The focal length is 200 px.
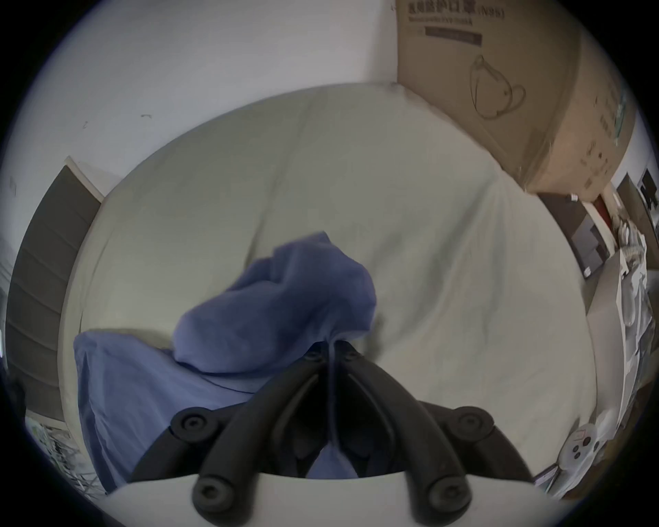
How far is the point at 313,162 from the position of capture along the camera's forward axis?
24.1 centimetres

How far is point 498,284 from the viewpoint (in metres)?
0.14

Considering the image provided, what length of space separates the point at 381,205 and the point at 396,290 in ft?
0.30

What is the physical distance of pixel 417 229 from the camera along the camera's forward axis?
0.578 feet

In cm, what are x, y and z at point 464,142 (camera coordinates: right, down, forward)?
(24.2, -21.6, 24.8)

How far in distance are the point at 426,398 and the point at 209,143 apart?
0.58 meters

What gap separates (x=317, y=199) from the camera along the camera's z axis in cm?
20.6

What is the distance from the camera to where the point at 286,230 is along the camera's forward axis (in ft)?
0.63

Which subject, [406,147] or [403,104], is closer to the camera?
[406,147]

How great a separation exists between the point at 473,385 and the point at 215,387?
209 mm

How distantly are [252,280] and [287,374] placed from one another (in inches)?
4.35

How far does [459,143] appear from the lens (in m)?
0.25

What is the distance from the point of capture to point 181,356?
12.6 cm

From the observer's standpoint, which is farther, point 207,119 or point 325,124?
point 207,119

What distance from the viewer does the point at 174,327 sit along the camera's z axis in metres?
0.16

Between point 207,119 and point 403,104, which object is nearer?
point 403,104

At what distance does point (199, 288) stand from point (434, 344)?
22.5 centimetres

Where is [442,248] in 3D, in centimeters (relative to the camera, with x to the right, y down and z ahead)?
(10.7, -1.4, 16.4)

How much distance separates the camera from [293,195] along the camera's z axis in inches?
8.46

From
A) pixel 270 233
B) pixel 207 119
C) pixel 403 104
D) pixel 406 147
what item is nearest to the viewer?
pixel 270 233

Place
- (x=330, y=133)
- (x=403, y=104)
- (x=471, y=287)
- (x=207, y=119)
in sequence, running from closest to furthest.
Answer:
(x=471, y=287), (x=330, y=133), (x=403, y=104), (x=207, y=119)

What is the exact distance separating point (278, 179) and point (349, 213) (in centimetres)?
11.2

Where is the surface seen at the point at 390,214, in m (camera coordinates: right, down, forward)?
(0.061, -0.049, 0.186)
